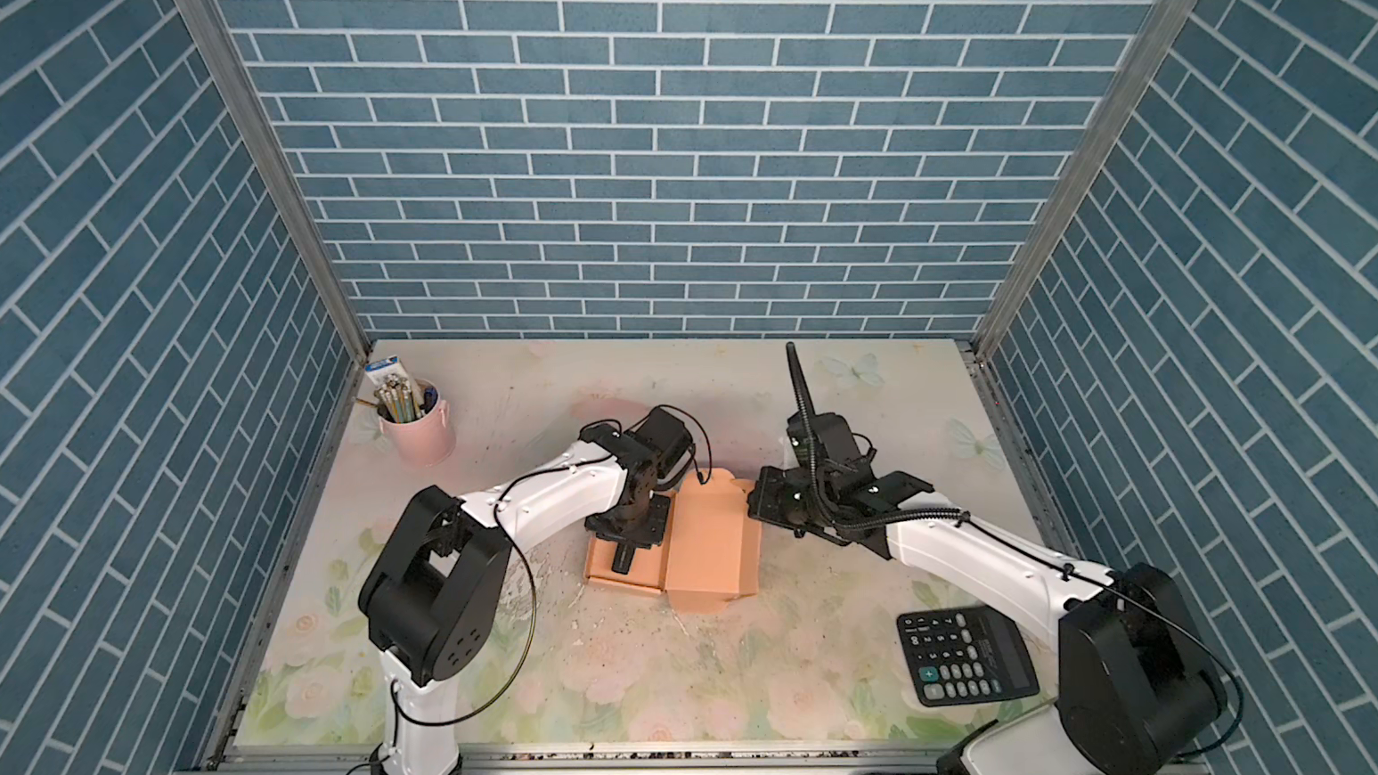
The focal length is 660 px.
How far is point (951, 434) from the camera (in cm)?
111.8
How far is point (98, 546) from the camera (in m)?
0.67
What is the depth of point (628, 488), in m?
0.68
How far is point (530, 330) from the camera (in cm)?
125.1
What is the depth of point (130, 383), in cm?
71.5
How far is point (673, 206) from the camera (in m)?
1.04
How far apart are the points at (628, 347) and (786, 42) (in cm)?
57.2
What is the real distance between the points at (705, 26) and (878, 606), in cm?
80.7
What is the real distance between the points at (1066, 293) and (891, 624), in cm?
59.9
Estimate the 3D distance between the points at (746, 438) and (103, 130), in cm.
91.7
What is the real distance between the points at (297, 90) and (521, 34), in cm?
32.7
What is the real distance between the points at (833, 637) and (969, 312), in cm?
68.4
